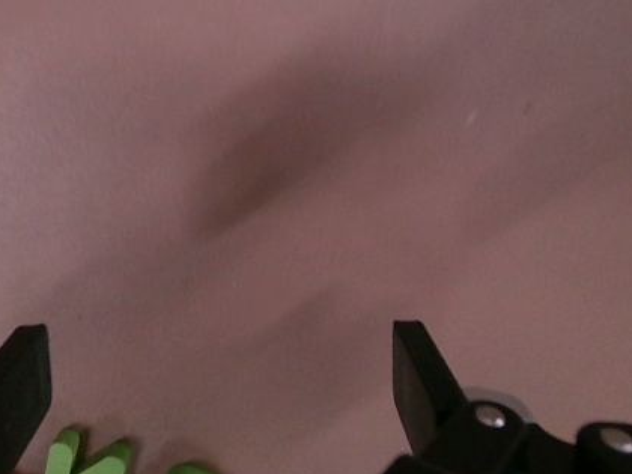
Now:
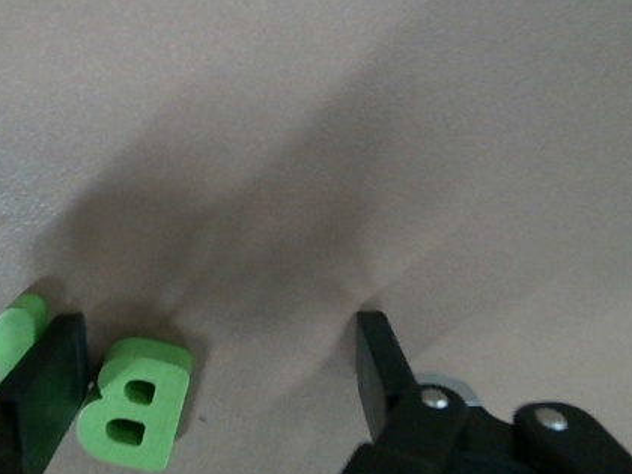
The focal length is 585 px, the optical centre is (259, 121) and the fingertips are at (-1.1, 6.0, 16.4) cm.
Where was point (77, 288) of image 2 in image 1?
[155, 429]
